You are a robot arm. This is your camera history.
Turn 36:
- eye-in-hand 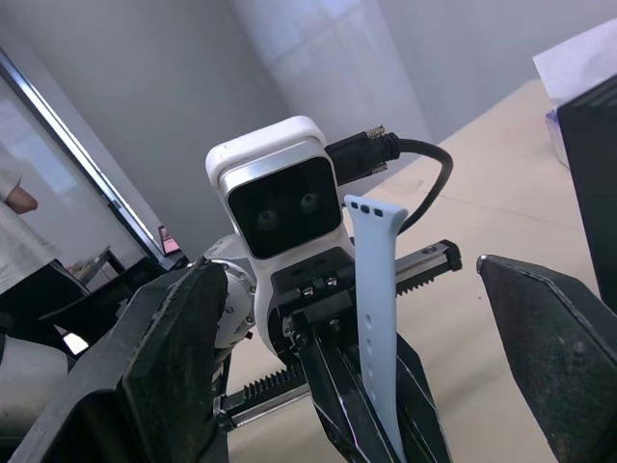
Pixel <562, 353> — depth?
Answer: about 6.7 cm
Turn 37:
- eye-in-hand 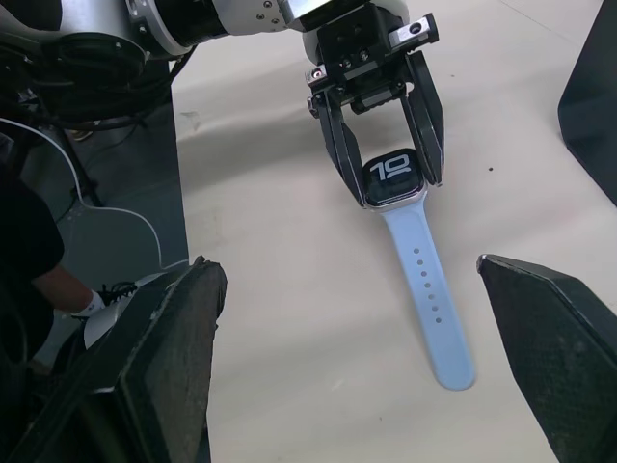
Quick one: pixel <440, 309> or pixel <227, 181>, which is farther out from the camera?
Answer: pixel <227, 181>
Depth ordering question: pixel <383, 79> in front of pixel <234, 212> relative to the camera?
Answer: yes
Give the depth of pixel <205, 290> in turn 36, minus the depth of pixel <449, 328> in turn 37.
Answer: -12.2 cm
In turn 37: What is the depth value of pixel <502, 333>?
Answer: about 9.1 cm
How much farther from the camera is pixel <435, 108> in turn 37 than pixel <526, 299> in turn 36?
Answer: 13.6 cm
